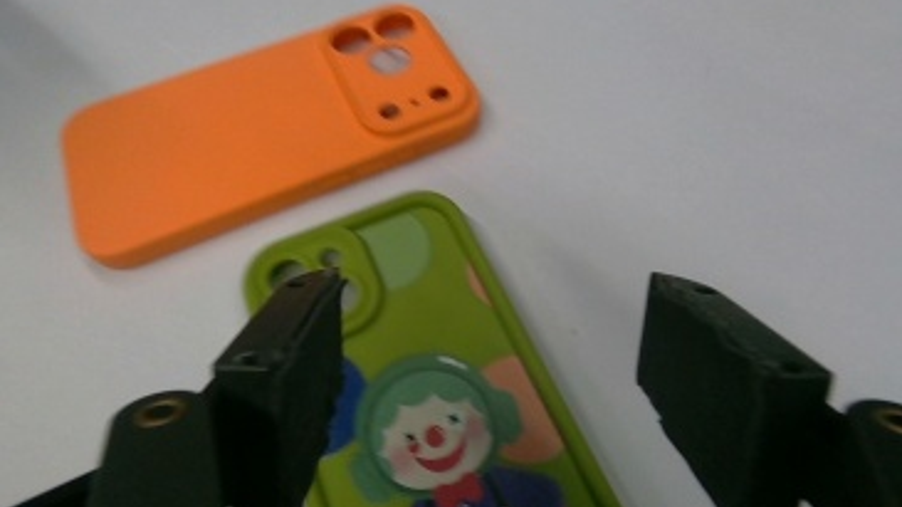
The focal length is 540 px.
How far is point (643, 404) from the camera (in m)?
0.16
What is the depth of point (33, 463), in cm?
16.2
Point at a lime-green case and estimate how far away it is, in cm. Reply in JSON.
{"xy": [460, 478], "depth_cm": 14.2}
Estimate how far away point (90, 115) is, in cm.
21.1
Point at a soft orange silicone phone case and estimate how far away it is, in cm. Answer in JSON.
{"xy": [216, 147], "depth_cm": 20.0}
